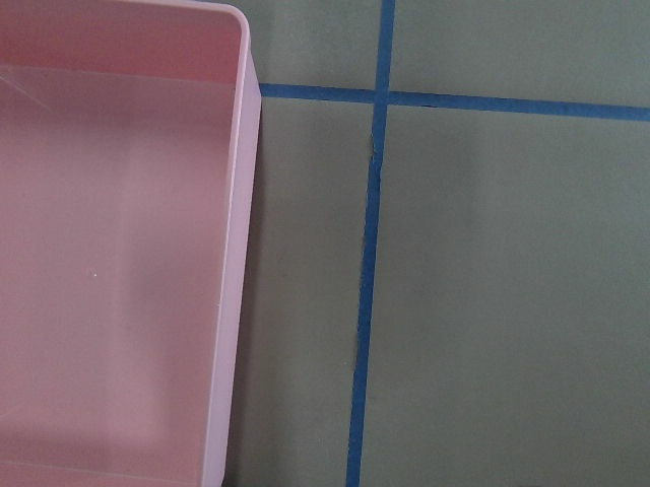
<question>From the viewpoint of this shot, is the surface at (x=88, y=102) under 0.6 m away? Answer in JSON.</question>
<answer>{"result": true}</answer>
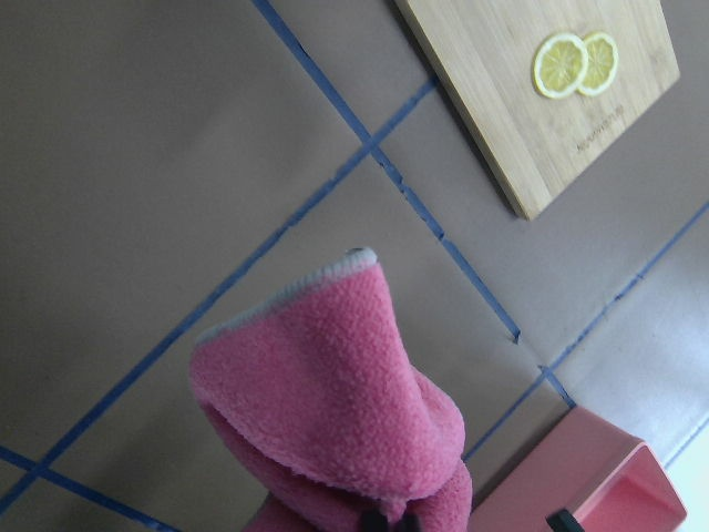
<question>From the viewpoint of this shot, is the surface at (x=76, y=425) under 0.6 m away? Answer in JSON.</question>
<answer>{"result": true}</answer>
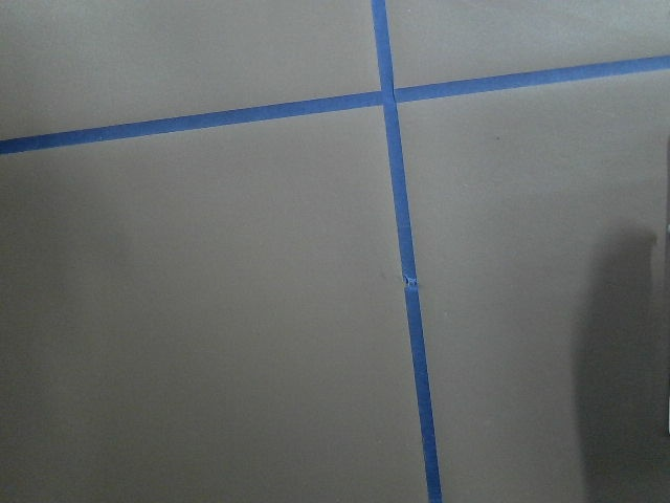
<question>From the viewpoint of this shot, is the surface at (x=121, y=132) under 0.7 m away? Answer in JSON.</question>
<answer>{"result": true}</answer>
